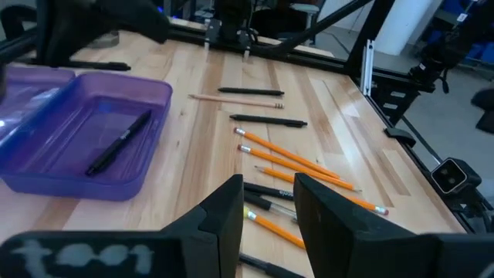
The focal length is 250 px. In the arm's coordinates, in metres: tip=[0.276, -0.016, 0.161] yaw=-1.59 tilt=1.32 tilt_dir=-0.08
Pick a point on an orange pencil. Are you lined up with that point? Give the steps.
Orange pencil: at (311, 165)
Spot straight below the gripper: below the picture
Error right in the picture ≈ 0.118 m
Error up in the picture ≈ 0.208 m
Picture right, in the arm's axes = (cos(yaw), sin(yaw)) = (cos(-1.59), sin(-1.59)) = (-0.019, -1.000)
Picture up, in the arm's axes = (-sin(yaw), cos(yaw)) = (1.000, -0.019)
Move = error right * picture right + error up * picture up = 0.118 * (-0.019, -1.000) + 0.208 * (1.000, -0.019) = (0.206, -0.122) m
Goal = tip + move = (0.276, -0.016) + (0.206, -0.122) = (0.482, -0.138) m
Distance to move = sqrt(0.206^2 + (-0.122)^2) = 0.239 m
Lined up (within 0.02 m)? 0.239 >= 0.02, so no
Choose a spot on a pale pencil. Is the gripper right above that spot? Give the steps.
Pale pencil: at (199, 96)
Spot straight below the gripper: below the picture
Error right in the picture ≈ -0.073 m
Error up in the picture ≈ 0.345 m
Picture right, in the arm's axes = (cos(yaw), sin(yaw)) = (cos(-1.59), sin(-1.59)) = (-0.019, -1.000)
Picture up, in the arm's axes = (-sin(yaw), cos(yaw)) = (1.000, -0.019)
Move = error right * picture right + error up * picture up = -0.073 * (-0.019, -1.000) + 0.345 * (1.000, -0.019) = (0.346, 0.066) m
Goal = tip + move = (0.276, -0.016) + (0.346, 0.066) = (0.622, 0.050) m
Distance to move = sqrt(0.346^2 + 0.066^2) = 0.352 m
Lined up (within 0.02 m)? 0.352 >= 0.02, so no
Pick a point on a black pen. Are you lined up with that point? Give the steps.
Black pen: at (105, 159)
Spot straight below the gripper: below the picture
Error right in the picture ≈ -0.151 m
Error up in the picture ≈ 0.147 m
Picture right, in the arm's axes = (cos(yaw), sin(yaw)) = (cos(-1.59), sin(-1.59)) = (-0.019, -1.000)
Picture up, in the arm's axes = (-sin(yaw), cos(yaw)) = (1.000, -0.019)
Move = error right * picture right + error up * picture up = -0.151 * (-0.019, -1.000) + 0.147 * (1.000, -0.019) = (0.150, 0.148) m
Goal = tip + move = (0.276, -0.016) + (0.150, 0.148) = (0.426, 0.132) m
Distance to move = sqrt(0.150^2 + 0.148^2) = 0.211 m
Lined up (within 0.02 m)? 0.211 >= 0.02, so no
